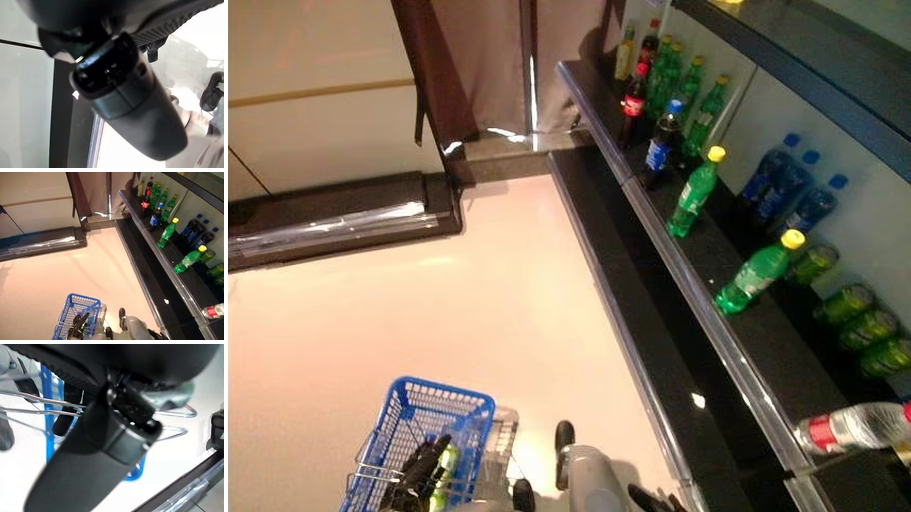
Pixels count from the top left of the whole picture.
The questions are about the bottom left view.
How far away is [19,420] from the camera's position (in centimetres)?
46.8

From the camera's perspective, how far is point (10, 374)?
0.415 m

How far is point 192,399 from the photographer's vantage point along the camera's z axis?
861 millimetres

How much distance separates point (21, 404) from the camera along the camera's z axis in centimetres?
45.8

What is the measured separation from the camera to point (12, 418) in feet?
1.497

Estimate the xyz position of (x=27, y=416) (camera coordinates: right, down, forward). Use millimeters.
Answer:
(-395, -70, 475)

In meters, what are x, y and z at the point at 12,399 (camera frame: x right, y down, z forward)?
(-0.436, -0.141, 0.440)

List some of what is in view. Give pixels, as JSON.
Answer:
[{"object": "blue mesh", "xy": [47, 414]}]

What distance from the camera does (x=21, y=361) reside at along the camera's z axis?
41.4cm

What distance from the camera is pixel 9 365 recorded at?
0.404m

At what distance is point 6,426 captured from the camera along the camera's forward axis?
0.449 meters
